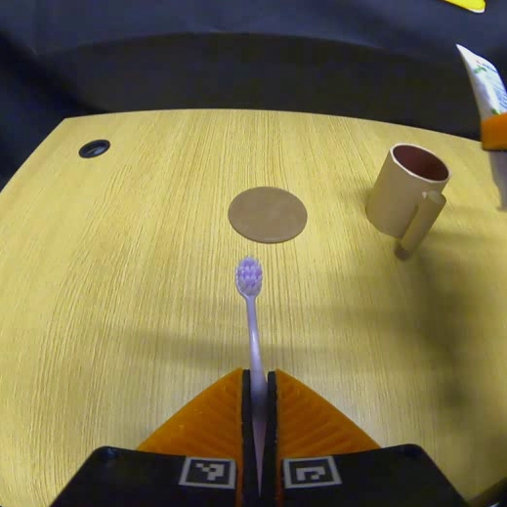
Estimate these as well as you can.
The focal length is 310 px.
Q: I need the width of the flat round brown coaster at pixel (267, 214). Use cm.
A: 9.1 cm
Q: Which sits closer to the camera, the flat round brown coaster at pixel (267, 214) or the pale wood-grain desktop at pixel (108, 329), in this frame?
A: the pale wood-grain desktop
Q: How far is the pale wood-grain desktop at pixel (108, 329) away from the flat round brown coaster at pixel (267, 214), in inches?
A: 8.6 in
